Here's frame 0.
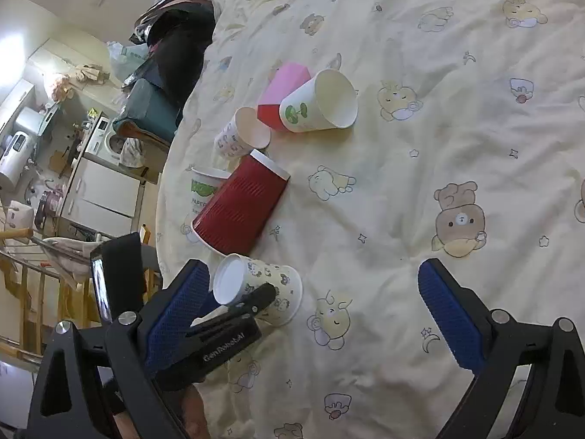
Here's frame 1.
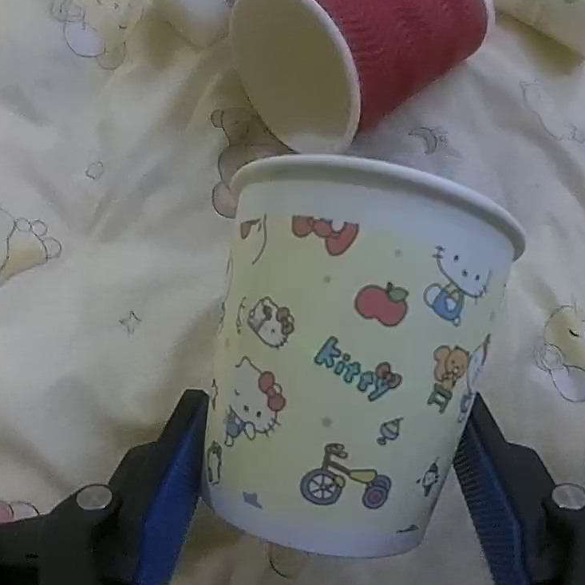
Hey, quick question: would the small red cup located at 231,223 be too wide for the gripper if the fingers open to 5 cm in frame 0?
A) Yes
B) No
A
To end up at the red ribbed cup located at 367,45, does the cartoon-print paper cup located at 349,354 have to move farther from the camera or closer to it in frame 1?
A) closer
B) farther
B
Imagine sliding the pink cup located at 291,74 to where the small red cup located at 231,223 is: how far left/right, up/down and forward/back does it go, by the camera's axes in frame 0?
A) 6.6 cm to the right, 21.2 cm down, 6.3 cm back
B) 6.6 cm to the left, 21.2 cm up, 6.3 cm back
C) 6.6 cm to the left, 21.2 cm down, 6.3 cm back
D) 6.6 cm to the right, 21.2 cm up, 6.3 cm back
C
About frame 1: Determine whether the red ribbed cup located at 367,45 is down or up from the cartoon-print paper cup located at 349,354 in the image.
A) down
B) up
B
